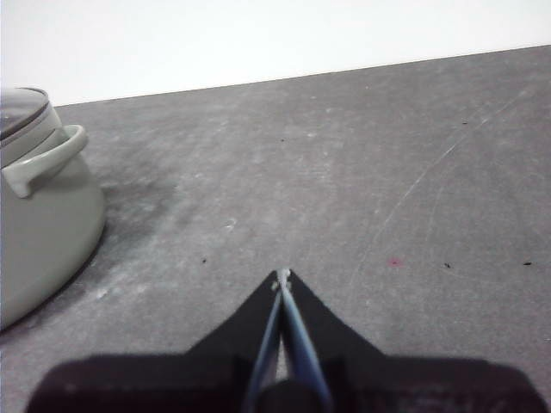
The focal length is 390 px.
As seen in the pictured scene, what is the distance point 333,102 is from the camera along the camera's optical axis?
60.4 centimetres

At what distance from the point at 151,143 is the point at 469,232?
461mm

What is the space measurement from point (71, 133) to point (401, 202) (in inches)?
11.26

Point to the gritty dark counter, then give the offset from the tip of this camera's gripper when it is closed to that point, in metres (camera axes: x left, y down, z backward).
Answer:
(344, 172), offset (-0.068, -0.061, -0.286)

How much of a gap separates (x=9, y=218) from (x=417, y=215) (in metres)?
0.315

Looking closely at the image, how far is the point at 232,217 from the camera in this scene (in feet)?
1.270

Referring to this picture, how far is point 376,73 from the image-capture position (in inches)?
26.88

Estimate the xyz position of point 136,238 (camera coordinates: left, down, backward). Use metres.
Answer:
(0.144, 0.033, -0.383)

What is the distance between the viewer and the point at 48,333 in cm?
29.7

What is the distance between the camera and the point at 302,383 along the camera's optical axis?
85 millimetres

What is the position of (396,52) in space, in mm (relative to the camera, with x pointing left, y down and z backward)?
(-206, -276, -705)

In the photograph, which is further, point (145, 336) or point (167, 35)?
point (167, 35)

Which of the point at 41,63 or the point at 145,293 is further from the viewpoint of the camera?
the point at 41,63

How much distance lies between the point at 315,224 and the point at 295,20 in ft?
1.635

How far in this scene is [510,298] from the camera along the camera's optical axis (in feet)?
0.827

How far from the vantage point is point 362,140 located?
47.6 centimetres

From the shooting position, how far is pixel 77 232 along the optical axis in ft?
1.068

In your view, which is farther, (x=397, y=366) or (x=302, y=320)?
(x=302, y=320)
